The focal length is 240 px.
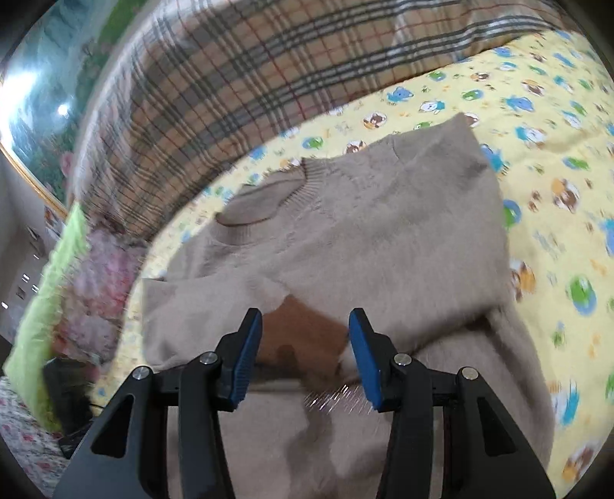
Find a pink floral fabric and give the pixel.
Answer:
(96,276)

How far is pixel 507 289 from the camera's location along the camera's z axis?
0.09 m

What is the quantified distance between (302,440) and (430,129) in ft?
0.89

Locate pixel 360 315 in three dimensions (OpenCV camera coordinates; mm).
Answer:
(26, 30, 108)

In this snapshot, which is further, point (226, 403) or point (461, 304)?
point (461, 304)

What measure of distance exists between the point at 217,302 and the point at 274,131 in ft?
0.89

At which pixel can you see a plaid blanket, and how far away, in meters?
[230, 77], 0.264 meters

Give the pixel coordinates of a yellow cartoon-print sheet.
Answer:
(537, 154)

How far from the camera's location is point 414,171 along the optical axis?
6.68 inches

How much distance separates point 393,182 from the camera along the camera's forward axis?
18.4 cm

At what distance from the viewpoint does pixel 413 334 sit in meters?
0.12

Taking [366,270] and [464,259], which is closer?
[464,259]

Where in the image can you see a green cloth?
[46, 292]

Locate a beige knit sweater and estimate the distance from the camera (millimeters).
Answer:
(368,230), 182 millimeters

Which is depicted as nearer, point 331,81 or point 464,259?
point 464,259

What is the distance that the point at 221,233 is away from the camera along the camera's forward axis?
27.3 cm

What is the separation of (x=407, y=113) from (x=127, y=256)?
725 mm

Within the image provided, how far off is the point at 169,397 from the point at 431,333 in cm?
12.9

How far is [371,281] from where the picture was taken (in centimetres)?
15.8

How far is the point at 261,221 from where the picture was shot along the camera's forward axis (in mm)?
262

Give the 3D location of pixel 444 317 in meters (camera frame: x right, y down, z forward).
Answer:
(0.074, 0.034, 0.107)

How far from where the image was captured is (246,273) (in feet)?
0.77
